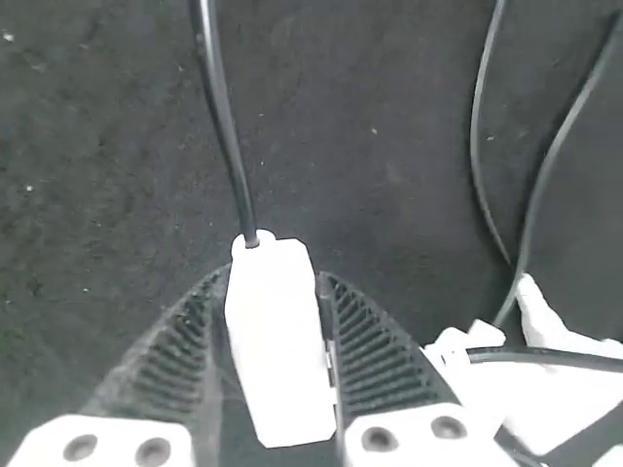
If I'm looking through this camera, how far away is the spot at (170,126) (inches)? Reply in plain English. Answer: Along the camera's viewing axis, the spot at (170,126) is 5.8 inches out.
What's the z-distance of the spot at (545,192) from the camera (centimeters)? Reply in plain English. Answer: From the viewpoint of this photo, the spot at (545,192) is 17.3 centimeters away.
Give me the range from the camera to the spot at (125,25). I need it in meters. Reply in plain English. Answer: The range from the camera to the spot at (125,25) is 0.139 meters.
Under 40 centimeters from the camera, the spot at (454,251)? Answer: Yes.
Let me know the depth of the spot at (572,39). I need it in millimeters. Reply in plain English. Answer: The spot at (572,39) appears at a camera distance of 163 millimeters.
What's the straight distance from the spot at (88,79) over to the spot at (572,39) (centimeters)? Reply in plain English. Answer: The spot at (88,79) and the spot at (572,39) sit about 17.0 centimeters from each other.
